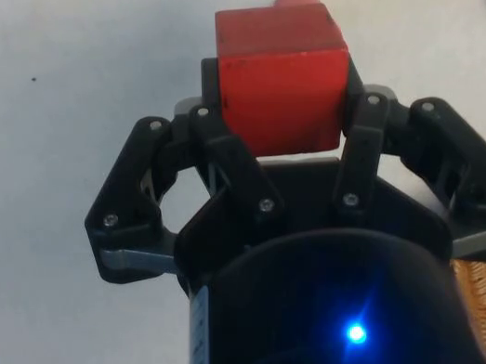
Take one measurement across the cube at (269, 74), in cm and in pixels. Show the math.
True size ≈ 4.2 cm
Endpoints: (219, 78), (347, 70)
Size in pixels = √((347 − 219)² + (78 − 70)²) = 128 px
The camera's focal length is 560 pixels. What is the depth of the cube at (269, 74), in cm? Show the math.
Depth = focal length × true size / size in pixels = 560 × 4.2 / 128 = 18.4 cm
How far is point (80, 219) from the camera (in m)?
0.47
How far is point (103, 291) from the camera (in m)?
0.51
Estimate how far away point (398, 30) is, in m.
0.39
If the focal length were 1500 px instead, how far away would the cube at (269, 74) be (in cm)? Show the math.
Depth = focal length × true size / size in pixels = 1500 × 4.2 / 128 = 49.2 cm
